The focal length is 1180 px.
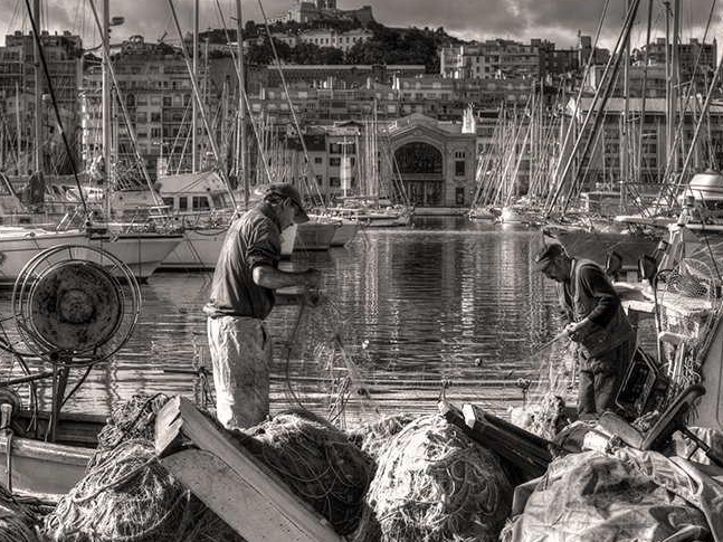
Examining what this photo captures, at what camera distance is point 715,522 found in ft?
18.5

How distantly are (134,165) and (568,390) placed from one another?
37.9 meters

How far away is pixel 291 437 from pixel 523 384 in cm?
474

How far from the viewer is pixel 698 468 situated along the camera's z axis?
241 inches

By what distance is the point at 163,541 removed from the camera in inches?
217

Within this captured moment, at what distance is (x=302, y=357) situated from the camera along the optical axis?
383 inches

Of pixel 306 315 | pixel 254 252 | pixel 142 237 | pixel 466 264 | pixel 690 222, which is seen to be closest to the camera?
pixel 254 252

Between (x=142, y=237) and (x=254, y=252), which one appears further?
(x=142, y=237)

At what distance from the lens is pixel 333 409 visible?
889 centimetres

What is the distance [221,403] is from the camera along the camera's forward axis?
769cm

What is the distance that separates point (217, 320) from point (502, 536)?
2.48 meters

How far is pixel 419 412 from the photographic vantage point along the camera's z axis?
10.6 metres

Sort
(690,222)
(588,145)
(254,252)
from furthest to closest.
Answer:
(690,222) > (588,145) > (254,252)

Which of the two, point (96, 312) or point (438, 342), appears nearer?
point (96, 312)

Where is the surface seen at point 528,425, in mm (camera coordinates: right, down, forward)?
(1170, 1085, 8366)

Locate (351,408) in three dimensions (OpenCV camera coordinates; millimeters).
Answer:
(-103, 1384, 11889)

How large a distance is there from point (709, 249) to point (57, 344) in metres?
5.00

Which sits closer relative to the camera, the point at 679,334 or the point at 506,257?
the point at 679,334

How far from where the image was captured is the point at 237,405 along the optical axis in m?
7.62

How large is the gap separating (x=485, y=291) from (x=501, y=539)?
89.0ft

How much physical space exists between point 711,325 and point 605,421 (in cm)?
187

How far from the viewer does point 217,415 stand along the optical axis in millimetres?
8320

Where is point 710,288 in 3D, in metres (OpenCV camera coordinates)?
(2.61, 0.13, 8.96)
